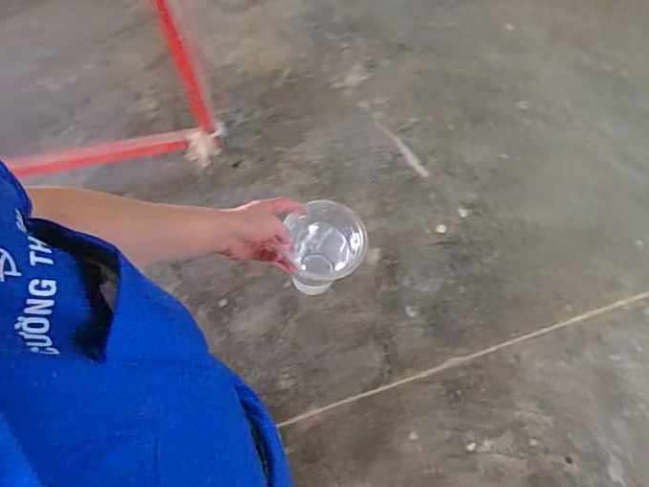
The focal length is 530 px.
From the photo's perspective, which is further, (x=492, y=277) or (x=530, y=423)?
(x=492, y=277)

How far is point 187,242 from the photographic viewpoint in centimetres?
59.8

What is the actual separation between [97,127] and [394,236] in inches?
39.80

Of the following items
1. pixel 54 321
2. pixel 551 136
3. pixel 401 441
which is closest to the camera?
pixel 54 321

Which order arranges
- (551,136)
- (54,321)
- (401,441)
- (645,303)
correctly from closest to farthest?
(54,321)
(401,441)
(645,303)
(551,136)

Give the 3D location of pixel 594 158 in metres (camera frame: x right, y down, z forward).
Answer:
(0.856, -0.268, 1.692)

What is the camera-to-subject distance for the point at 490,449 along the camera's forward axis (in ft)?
4.316

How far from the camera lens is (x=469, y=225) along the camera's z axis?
159.1 cm

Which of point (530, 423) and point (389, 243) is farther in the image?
point (389, 243)

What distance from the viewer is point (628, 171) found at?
5.489 ft

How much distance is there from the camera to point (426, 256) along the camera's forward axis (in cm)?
154.8

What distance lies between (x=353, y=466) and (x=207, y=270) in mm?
637

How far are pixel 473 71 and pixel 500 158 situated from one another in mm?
347

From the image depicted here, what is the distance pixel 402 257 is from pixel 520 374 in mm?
441

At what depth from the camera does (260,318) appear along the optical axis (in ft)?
4.760

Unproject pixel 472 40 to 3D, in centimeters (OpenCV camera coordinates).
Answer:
(52.0, -71.4, 188.2)

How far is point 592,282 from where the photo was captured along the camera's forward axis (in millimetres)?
1517

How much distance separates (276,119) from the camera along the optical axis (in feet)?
5.790

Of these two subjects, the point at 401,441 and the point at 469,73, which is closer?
the point at 401,441

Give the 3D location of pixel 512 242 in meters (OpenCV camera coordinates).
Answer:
(0.550, -0.004, 1.564)

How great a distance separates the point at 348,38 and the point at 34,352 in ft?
6.019

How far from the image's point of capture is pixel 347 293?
58.83 inches

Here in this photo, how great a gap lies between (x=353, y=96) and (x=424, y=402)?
100.7 centimetres
